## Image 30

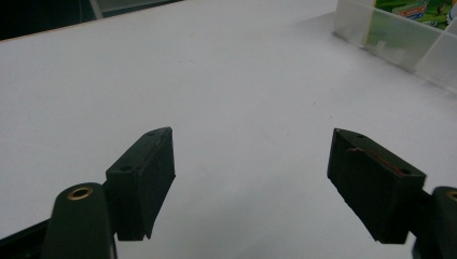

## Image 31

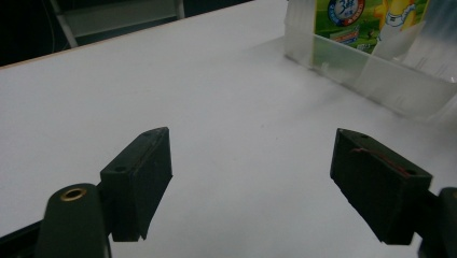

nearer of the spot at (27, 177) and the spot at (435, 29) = spot at (27, 177)
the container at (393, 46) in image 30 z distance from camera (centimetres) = 27
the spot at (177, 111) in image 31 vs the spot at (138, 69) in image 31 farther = spot at (138, 69) in image 31
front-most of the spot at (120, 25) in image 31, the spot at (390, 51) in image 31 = spot at (390, 51) in image 31
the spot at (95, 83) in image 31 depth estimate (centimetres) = 31
